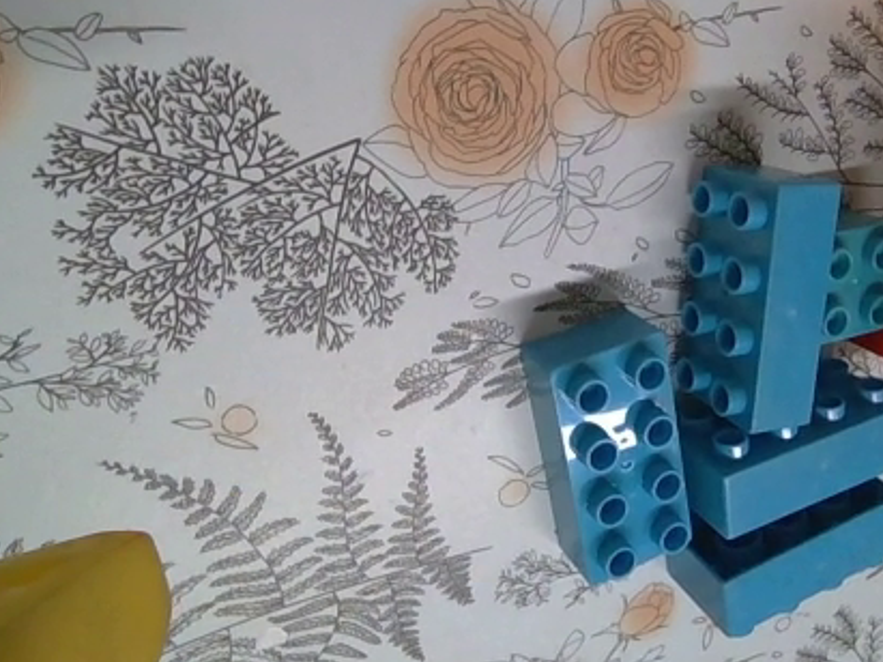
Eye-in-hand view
Q: how far from the taller blue brick @ <759, 256> are the gripper tips right now
Use millimeters.
A: Roughly 123 millimetres.
